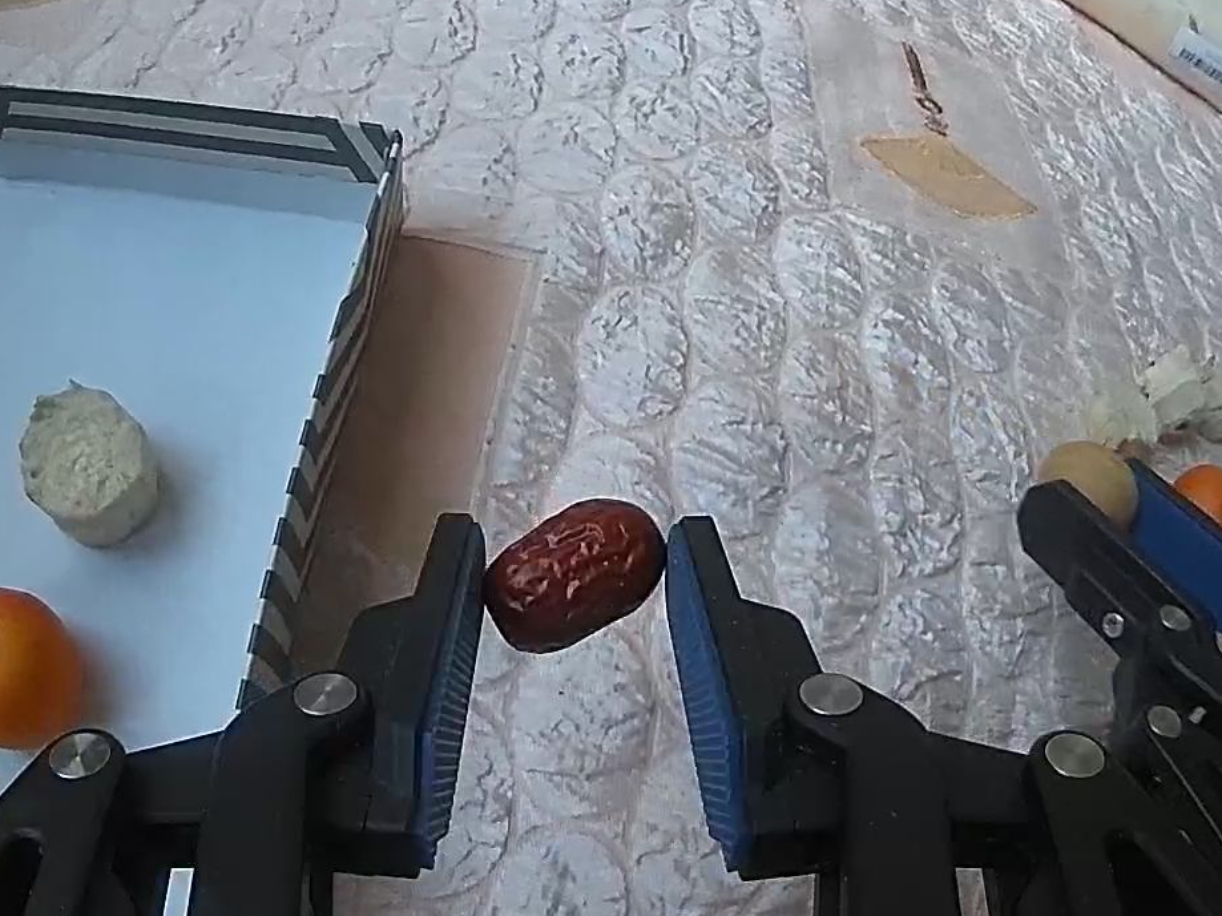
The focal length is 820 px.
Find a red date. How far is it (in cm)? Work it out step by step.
Pixel: (584, 569)
Endpoints: (493, 618), (656, 527)
Apparent size = √((656 − 493)² + (618 − 527)²) = 187 px
Real size ≈ 2.7 cm
Distance = focal length × real size ÷ apparent size = 820 × 2.7 ÷ 187 = 11.8 cm
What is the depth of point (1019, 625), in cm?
18.7
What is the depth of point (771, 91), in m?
0.289
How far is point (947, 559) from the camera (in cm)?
19.6
